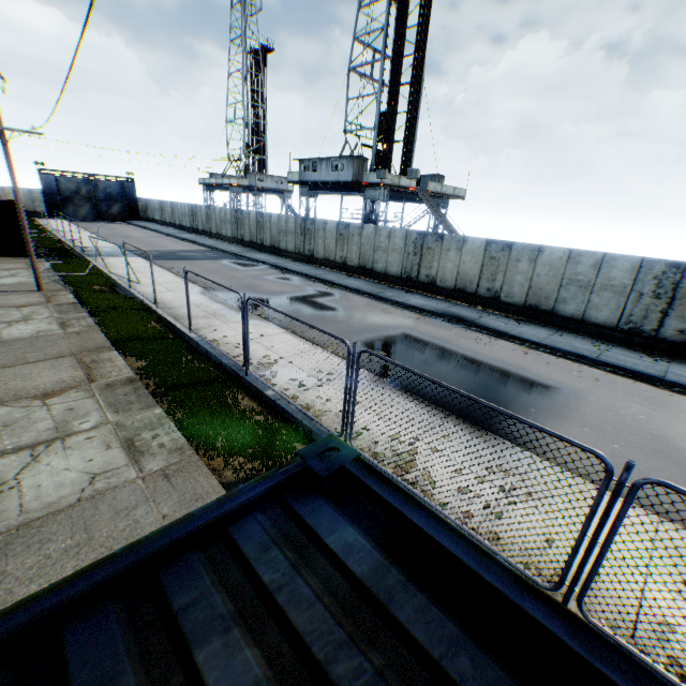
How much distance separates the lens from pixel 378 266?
877 inches

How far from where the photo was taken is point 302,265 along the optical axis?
2622cm

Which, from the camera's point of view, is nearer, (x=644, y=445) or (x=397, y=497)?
(x=397, y=497)

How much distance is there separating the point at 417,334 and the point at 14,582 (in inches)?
484

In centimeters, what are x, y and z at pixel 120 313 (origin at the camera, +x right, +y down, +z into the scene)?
(-838, -111, 1292)

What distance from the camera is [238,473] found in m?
5.81

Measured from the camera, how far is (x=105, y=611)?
1216 mm

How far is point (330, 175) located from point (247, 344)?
80.2ft

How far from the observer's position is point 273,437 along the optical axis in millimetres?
6801

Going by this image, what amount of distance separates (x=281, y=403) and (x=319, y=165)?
27.0 metres

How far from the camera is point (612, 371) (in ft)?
38.5

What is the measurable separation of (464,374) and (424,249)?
11.0 m

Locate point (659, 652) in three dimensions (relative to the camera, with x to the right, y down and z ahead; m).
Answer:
(3.50, 3.42, 3.79)

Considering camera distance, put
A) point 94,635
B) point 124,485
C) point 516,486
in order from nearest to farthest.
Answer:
point 94,635 → point 124,485 → point 516,486

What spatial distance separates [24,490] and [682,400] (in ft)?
51.1

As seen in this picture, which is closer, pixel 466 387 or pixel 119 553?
pixel 119 553

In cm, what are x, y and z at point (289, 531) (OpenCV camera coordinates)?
(-25, 87, 159)

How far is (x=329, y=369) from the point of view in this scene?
9.77 meters

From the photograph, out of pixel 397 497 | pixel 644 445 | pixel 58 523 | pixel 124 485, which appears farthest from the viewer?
pixel 644 445

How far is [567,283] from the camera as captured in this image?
14.9 m

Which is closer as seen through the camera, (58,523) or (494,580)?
(494,580)

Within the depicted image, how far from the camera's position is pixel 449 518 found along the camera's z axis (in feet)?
16.6

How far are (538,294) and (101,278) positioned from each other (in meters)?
21.8
